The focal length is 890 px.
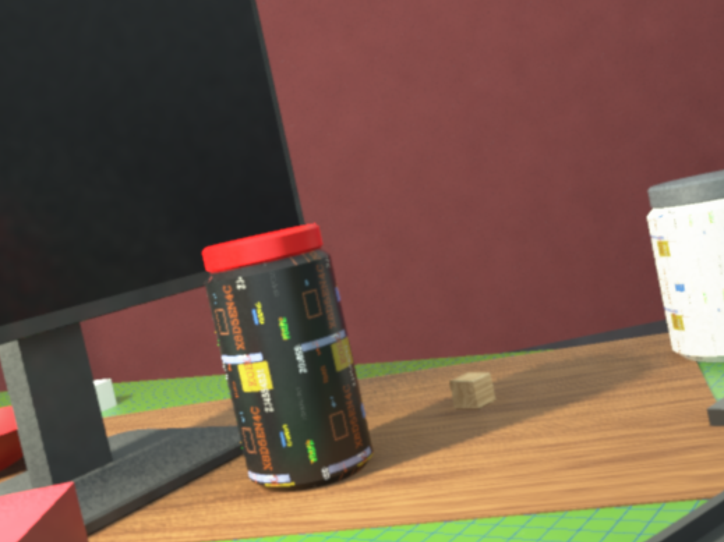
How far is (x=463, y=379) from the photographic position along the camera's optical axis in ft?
2.06

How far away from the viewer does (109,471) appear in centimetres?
60.9

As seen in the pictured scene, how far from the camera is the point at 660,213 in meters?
0.63

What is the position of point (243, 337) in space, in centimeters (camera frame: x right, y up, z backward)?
(-6.8, -3.8, -50.7)

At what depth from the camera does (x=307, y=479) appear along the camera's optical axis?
20.01 inches

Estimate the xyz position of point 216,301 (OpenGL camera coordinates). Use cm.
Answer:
(-8.5, -1.8, -51.5)

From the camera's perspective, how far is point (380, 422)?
0.64 meters

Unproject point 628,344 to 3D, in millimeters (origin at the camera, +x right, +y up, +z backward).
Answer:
(208, -59, -731)

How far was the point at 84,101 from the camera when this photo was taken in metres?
0.65

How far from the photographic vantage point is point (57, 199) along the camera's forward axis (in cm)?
61.5

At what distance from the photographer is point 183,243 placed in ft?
2.34

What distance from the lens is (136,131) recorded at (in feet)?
2.25

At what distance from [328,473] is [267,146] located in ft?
1.29
